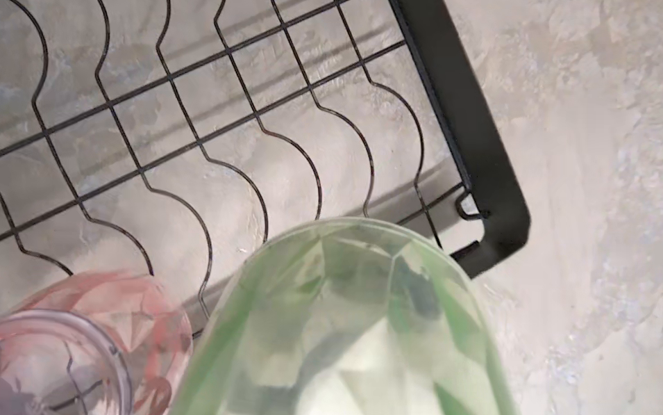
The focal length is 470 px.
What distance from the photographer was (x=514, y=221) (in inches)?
10.45

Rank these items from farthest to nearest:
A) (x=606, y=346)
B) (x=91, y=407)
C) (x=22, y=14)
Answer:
(x=606, y=346)
(x=22, y=14)
(x=91, y=407)

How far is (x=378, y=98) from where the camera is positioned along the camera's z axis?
29.6cm

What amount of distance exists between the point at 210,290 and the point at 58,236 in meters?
0.087

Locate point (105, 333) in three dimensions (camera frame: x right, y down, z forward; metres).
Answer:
(-0.082, 0.043, 0.171)

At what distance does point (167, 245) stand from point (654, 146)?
1.146 ft

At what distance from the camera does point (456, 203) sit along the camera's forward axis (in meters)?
0.299

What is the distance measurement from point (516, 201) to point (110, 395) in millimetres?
215

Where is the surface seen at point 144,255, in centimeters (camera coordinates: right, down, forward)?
(-10.6, 2.6, 26.8)

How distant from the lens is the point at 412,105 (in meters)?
0.299

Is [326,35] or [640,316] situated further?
[640,316]

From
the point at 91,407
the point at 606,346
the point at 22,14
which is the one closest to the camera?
the point at 91,407

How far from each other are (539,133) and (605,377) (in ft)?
0.560

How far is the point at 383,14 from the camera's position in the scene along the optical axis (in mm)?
298

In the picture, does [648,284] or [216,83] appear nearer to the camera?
[216,83]

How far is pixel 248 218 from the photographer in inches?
11.01

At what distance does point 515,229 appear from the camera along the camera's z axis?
26.3 cm

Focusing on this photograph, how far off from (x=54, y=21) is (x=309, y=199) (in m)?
0.169

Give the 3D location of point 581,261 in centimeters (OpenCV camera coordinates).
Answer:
(17.9, 3.7, 32.7)

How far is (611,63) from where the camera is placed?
1.112ft

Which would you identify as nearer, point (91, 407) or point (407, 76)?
point (91, 407)

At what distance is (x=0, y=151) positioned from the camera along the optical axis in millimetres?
259

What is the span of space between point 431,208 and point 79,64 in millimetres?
220
